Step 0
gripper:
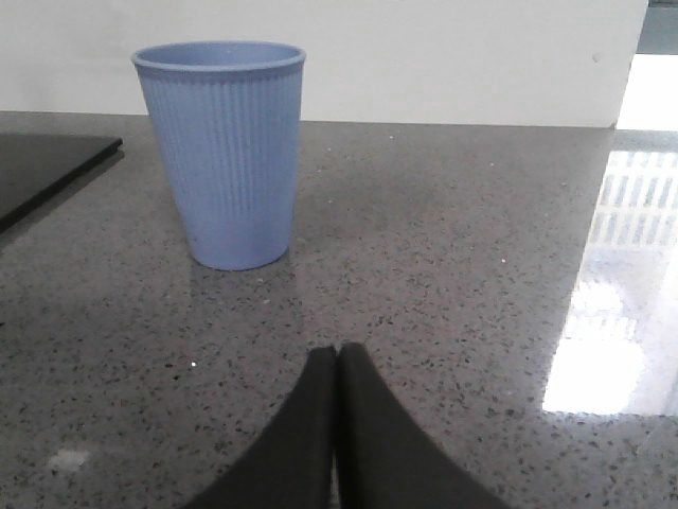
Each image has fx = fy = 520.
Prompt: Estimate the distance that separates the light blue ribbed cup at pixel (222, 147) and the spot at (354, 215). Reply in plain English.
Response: Close to 13.2 cm.

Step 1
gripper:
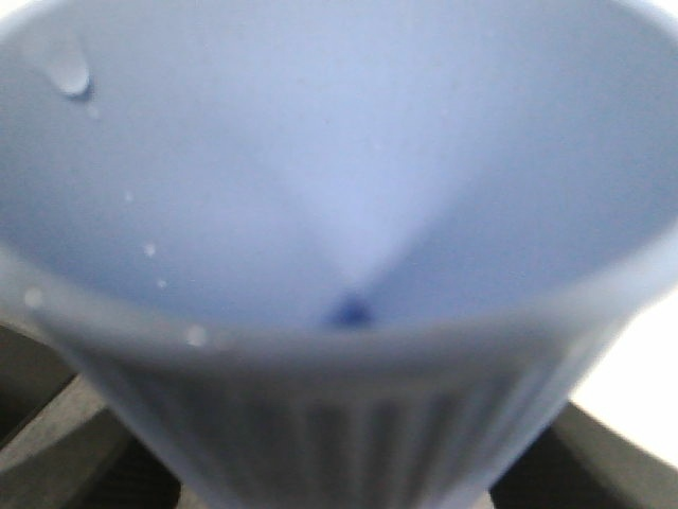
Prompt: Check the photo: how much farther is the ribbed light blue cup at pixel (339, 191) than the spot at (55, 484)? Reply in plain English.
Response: Approximately 3.6 cm.

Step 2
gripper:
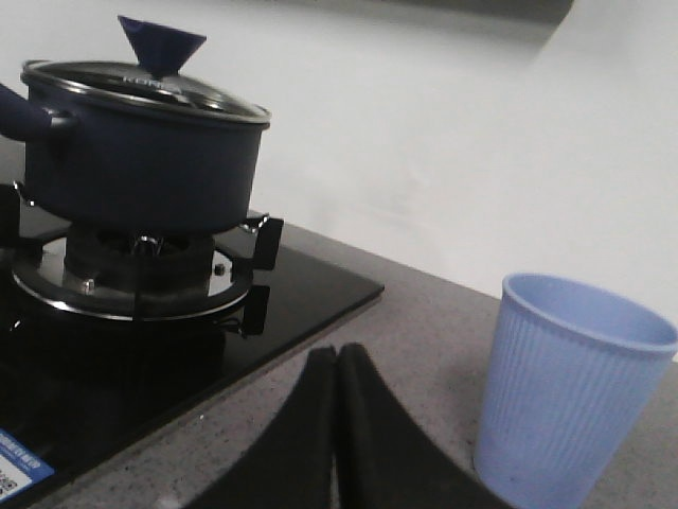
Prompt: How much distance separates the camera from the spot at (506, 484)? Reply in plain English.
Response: Maybe 26.2 cm.

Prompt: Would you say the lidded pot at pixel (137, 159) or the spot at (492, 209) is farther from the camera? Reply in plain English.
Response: The spot at (492, 209), by depth.

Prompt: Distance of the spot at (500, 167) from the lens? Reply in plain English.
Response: It's roughly 53.6 cm from the lens.

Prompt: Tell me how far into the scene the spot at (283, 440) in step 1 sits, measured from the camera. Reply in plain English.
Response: Roughly 6.5 cm from the viewpoint.

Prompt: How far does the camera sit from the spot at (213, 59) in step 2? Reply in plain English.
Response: Looks like 65.6 cm.

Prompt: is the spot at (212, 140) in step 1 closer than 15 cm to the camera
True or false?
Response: true

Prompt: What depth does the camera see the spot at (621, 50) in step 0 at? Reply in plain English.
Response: It's about 50.0 cm away.

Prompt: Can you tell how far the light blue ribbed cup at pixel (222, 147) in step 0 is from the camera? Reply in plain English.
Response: The light blue ribbed cup at pixel (222, 147) in step 0 sits about 23.6 cm away.

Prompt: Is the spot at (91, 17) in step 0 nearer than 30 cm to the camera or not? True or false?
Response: false

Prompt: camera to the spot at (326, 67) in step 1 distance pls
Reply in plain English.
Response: I'd say 7.0 cm.

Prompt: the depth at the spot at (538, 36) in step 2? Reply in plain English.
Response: It's 50.5 cm away.

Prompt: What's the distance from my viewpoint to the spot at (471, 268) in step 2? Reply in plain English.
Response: I'd estimate 56.5 cm.

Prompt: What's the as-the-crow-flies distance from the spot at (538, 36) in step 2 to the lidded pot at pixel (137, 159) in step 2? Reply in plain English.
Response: 39.5 cm or so.

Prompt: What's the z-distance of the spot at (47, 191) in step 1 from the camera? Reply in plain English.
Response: I'd estimate 6.1 cm.

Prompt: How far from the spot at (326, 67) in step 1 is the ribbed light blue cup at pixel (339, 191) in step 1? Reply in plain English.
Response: Around 2.1 cm, point to point.

